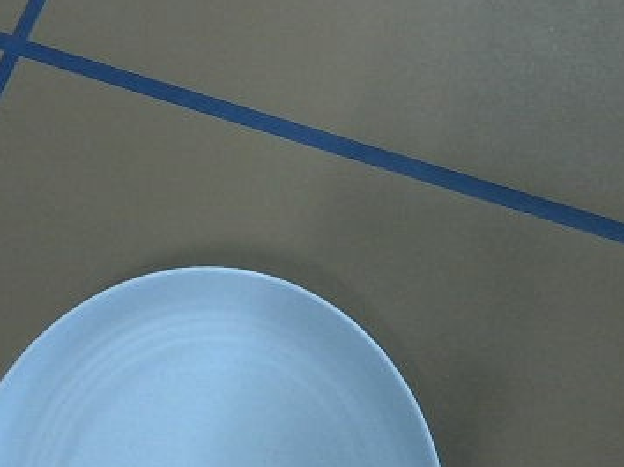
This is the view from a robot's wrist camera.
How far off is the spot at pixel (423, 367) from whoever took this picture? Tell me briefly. Its depth is about 40.7cm.
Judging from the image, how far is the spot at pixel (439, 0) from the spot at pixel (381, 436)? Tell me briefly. Looks like 23.2cm.
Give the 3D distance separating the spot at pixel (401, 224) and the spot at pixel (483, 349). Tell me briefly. The distance is about 7.5cm.
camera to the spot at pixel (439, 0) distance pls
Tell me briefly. It's about 44.0cm away.
